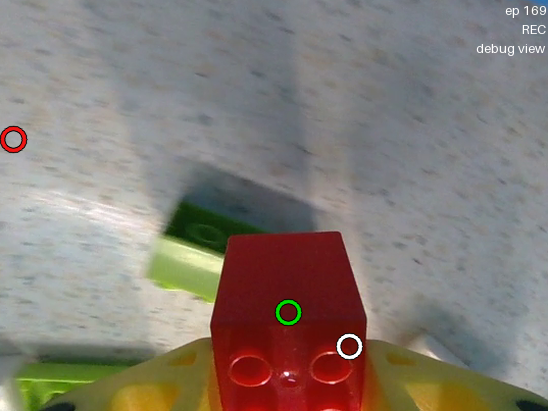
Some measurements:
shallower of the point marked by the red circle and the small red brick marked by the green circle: The small red brick marked by the green circle.
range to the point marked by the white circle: 8.0 centimeters.
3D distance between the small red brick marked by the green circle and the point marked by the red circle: 13.3 centimeters.
